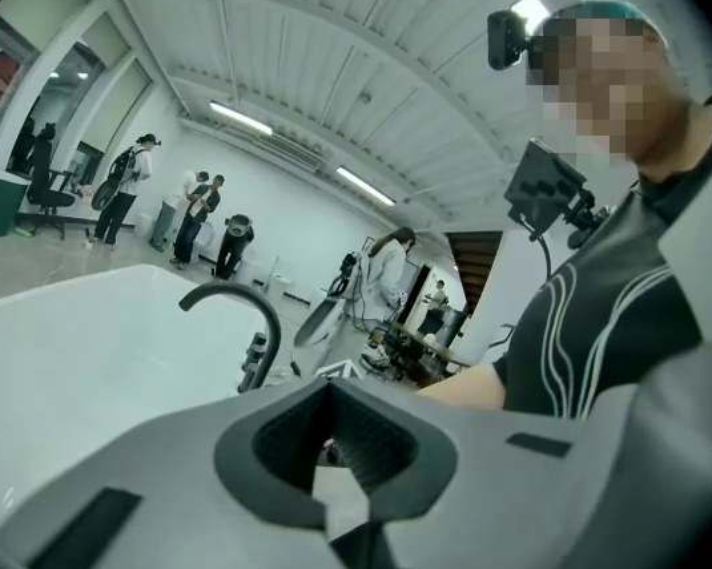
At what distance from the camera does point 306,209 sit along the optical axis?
3.894 meters

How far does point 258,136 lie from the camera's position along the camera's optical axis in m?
2.764

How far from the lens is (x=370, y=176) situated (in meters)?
3.321

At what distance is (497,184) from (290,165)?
11.230 ft

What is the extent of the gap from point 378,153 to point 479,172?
141.3cm

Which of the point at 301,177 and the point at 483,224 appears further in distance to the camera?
the point at 301,177

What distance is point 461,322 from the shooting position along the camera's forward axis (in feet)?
12.101

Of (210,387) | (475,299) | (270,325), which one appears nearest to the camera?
(270,325)

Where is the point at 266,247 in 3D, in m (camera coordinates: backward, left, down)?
(-3.733, 1.781, -0.739)

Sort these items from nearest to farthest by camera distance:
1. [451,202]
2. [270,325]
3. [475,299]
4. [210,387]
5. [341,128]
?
1. [270,325]
2. [210,387]
3. [341,128]
4. [451,202]
5. [475,299]

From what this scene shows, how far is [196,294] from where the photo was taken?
27.3 centimetres

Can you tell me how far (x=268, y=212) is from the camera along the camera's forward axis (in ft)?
11.861

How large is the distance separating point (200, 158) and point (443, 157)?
4.322 meters

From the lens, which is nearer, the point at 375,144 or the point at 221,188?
the point at 375,144

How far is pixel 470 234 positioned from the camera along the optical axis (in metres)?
3.457

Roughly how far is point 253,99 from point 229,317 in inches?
120.19

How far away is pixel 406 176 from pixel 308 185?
79.76 inches

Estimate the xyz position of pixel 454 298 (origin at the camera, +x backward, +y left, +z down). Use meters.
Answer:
(-4.781, -2.429, 0.348)

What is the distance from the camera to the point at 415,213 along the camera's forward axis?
156.06 inches

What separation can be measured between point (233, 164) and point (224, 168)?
0.205 metres

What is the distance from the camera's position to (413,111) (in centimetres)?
167.9

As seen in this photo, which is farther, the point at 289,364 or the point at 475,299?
the point at 475,299

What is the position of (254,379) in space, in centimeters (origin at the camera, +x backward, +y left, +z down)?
(-34.1, 19.3, 18.9)
